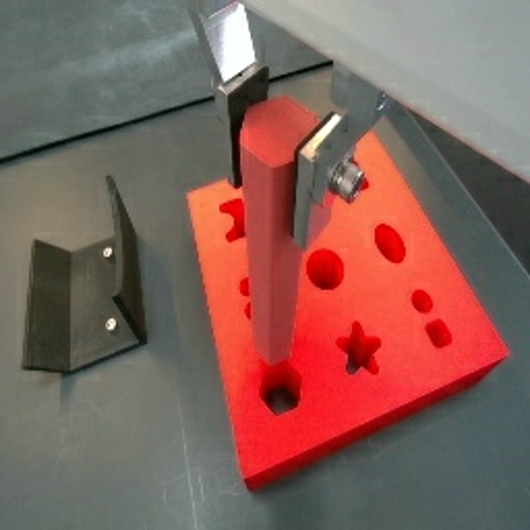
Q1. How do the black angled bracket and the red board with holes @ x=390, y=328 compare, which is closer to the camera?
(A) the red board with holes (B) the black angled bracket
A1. A

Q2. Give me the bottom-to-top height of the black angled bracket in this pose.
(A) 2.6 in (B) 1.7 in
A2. A

